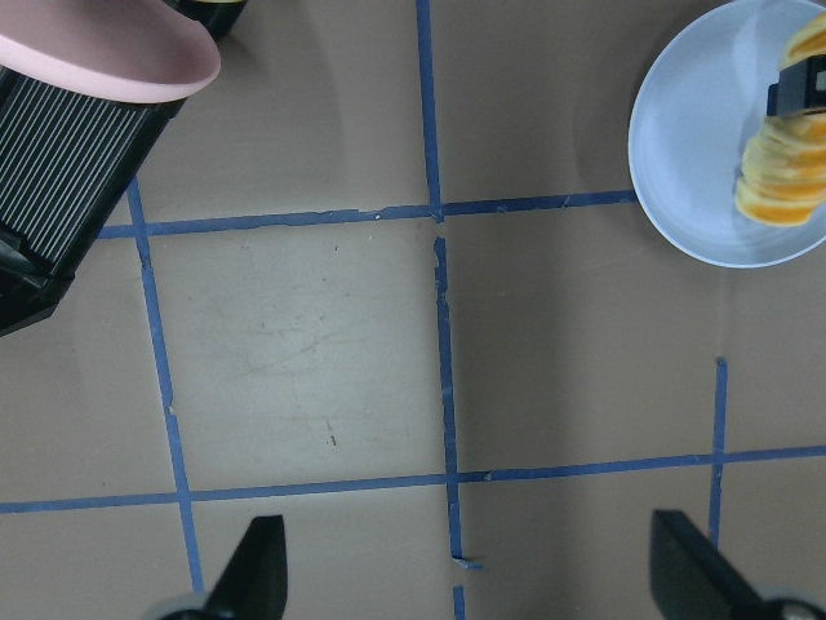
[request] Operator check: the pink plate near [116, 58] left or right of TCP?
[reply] left
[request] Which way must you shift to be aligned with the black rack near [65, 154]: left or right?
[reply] left
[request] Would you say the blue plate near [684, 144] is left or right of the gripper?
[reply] right
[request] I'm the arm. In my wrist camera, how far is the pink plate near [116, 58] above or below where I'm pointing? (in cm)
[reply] 18.1 up
